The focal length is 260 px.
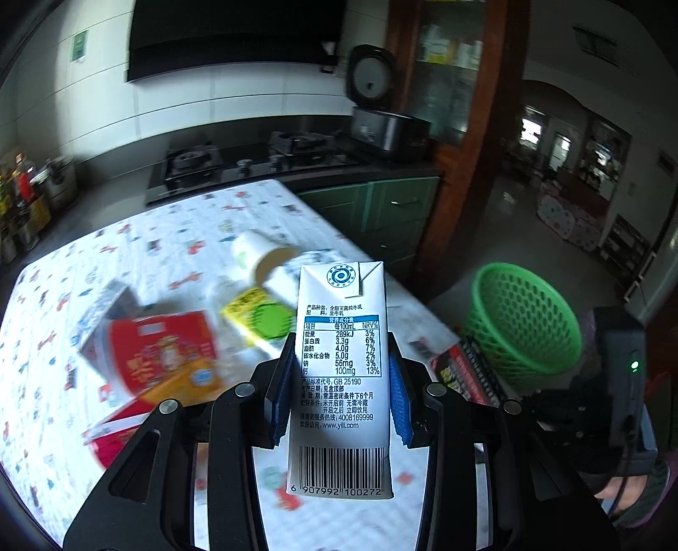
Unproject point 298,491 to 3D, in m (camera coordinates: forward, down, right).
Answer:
(0.071, 0.081, -0.016)

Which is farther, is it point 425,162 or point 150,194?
point 425,162

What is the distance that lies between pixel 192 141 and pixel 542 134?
5.84 metres

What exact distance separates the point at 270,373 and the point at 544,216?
13.723ft

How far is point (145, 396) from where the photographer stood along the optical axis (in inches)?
5.48

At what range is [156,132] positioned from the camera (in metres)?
0.74

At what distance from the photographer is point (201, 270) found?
351 millimetres

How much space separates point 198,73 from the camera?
0.68m

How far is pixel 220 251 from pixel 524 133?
6.06 m

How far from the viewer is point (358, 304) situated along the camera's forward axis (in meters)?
0.11

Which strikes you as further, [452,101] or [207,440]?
[452,101]

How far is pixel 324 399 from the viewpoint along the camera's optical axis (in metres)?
0.09

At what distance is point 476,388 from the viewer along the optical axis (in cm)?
17.7

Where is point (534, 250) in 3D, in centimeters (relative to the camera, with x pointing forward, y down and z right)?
(220.5, -24.3, 203.5)

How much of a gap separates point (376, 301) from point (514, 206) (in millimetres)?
4077

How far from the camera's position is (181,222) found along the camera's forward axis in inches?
17.60

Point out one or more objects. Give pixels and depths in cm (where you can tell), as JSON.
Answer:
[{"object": "patterned tablecloth", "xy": [148, 237], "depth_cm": 39.8}, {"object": "red box", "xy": [161, 356], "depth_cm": 18.0}, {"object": "green mesh basket", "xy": [523, 322]}, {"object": "stove", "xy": [254, 161]}, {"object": "paper cup", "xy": [259, 254], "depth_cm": 29.6}, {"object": "green-labelled bottle", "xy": [259, 318], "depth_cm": 24.7}]
